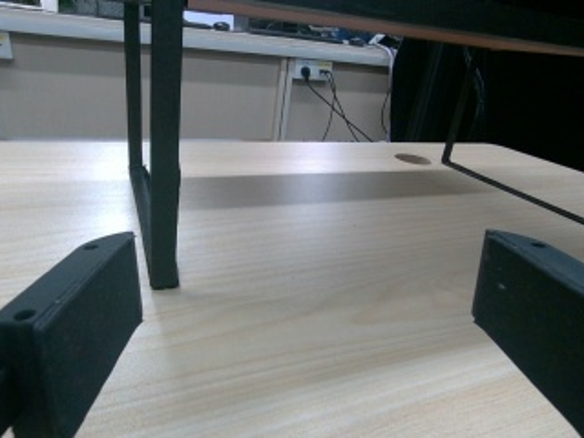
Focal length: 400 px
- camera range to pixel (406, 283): 11.7 inches
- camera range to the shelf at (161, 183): 9.1 inches
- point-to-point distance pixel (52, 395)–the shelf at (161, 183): 7.3 inches
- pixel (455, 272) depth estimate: 12.7 inches
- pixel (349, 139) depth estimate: 69.1 inches
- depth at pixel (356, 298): 10.7 inches
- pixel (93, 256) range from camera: 3.0 inches
